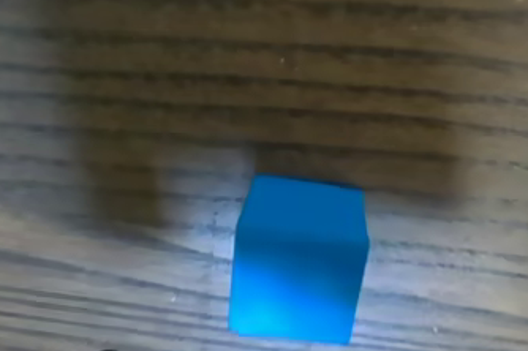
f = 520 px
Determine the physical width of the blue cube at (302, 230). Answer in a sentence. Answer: The span of the blue cube at (302, 230) from edge to edge is 1.0 inches.
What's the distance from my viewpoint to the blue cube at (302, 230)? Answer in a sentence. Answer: Along the camera's viewing axis, the blue cube at (302, 230) is 4.0 inches out.
